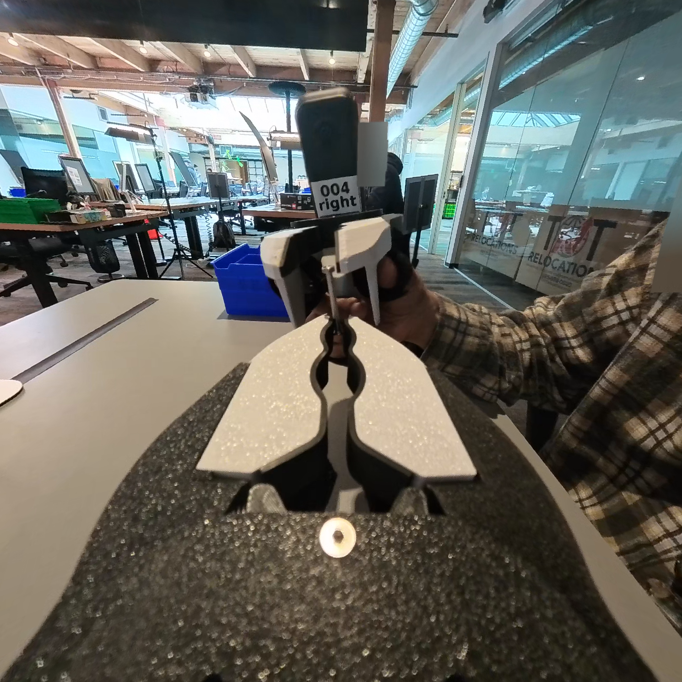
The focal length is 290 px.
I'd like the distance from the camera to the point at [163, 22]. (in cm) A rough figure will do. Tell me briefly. Roughly 312 centimeters from the viewpoint.
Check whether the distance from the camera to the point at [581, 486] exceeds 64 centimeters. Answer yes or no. no
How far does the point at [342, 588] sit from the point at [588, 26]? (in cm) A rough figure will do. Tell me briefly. Estimated: 351 centimeters.
